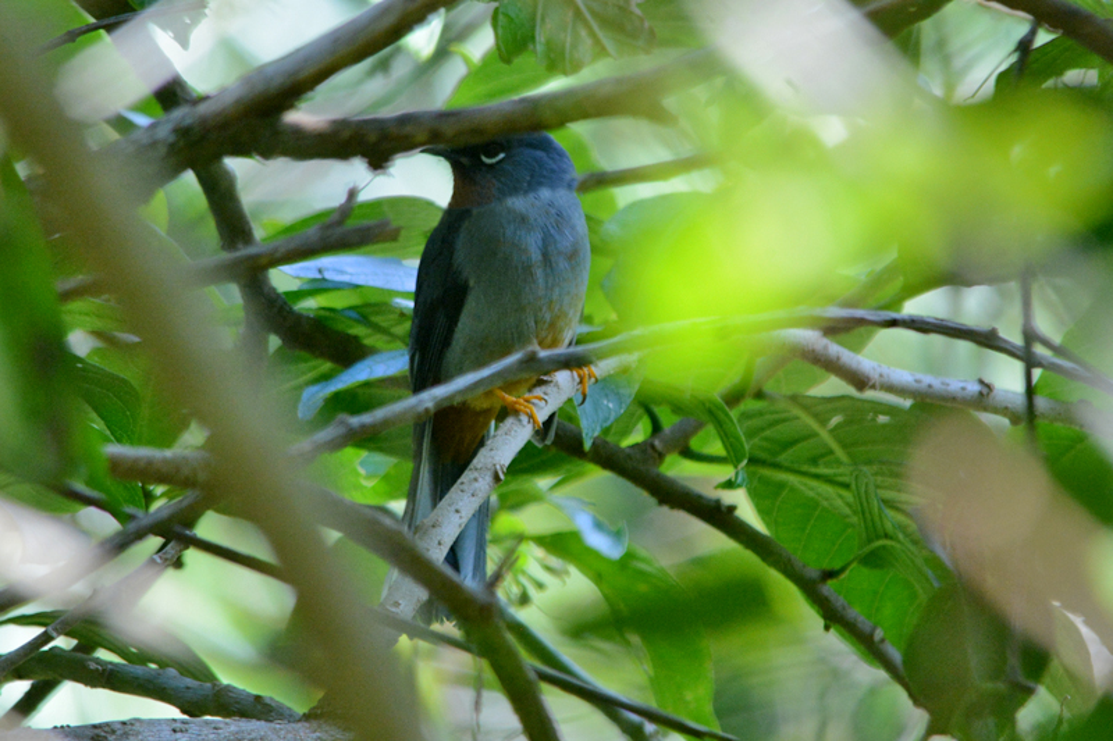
Prompt: Looking at this photo, is the large leaf at (825,491) or the tree branch at (390,132) farther from where the picture was taken? Reply in plain English.
Response: It would be the large leaf.

